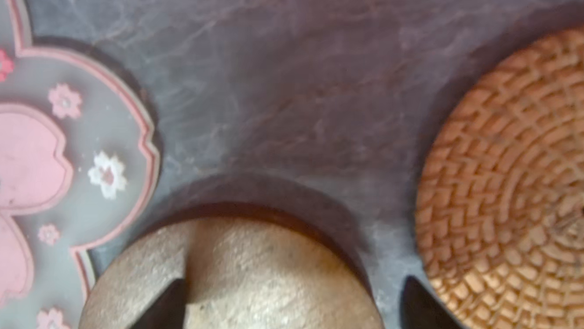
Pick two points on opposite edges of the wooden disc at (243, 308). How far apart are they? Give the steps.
Physical span ≈ 9.8 cm
Opposite edges: (84, 308), (376, 308)
Span in pixels = 376 - 84 = 292 px
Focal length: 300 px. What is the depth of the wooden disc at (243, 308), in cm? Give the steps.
Depth = focal length × physical span / span in pixels = 300 × 9.8 / 292 = 10.1 cm
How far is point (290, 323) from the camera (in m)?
0.097
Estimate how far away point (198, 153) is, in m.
0.102
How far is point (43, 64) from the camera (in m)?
0.097
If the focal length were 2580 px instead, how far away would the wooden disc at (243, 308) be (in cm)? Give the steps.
Depth = focal length × physical span / span in pixels = 2580 × 9.8 / 292 = 86.6 cm
